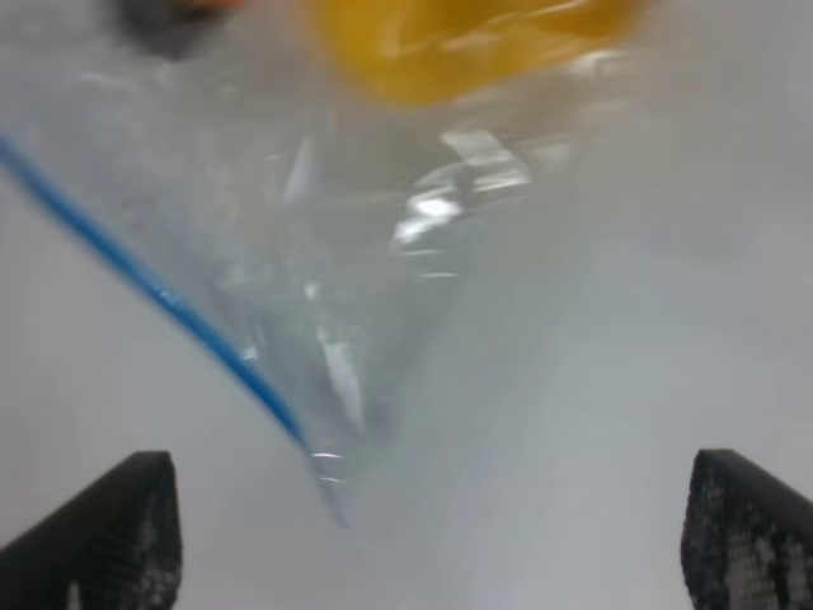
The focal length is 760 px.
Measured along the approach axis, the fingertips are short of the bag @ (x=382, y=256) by 0.185 m.
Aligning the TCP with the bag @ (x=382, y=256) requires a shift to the left.
